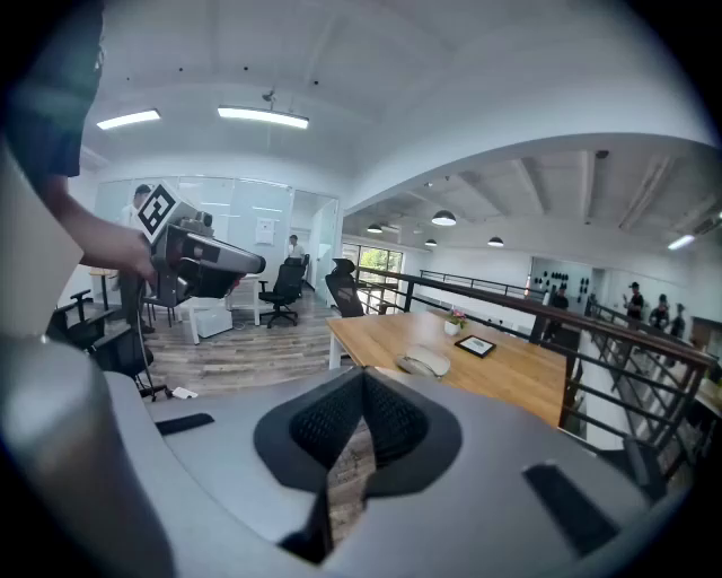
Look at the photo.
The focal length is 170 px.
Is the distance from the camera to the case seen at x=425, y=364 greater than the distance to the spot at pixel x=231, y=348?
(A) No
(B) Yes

(A)

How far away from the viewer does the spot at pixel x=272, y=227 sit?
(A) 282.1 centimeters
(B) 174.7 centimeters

(A)

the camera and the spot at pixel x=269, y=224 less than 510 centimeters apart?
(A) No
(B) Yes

(B)

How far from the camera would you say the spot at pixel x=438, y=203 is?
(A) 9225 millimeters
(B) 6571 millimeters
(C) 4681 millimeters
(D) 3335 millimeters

(C)

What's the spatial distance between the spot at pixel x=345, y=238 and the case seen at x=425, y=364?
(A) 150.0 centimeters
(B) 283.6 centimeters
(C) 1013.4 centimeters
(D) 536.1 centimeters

(D)

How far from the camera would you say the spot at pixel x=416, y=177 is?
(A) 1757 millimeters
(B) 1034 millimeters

(A)

